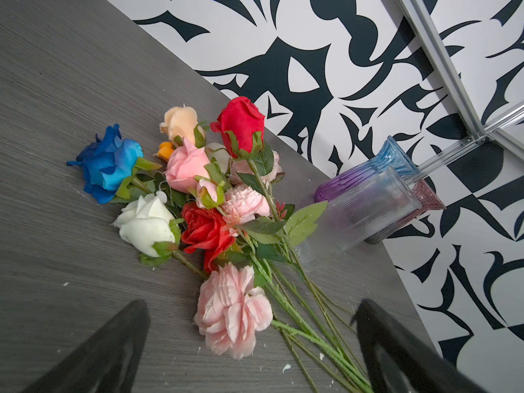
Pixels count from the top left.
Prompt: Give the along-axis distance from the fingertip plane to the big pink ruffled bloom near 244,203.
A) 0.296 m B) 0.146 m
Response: B

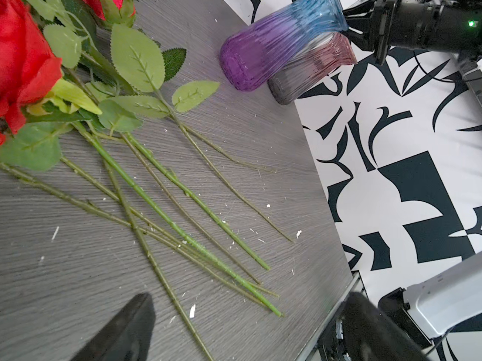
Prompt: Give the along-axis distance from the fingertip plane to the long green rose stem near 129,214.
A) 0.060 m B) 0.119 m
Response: B

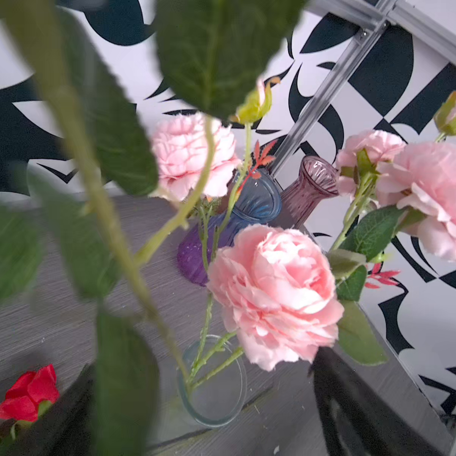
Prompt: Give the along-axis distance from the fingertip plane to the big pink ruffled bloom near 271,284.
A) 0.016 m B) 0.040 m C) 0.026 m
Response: B

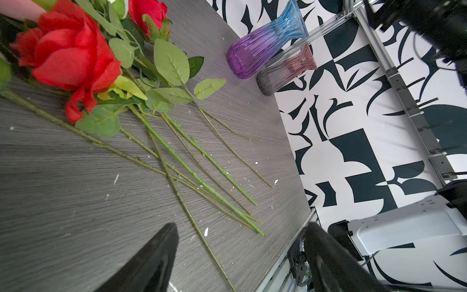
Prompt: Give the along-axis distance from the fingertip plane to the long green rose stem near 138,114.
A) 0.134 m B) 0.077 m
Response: A

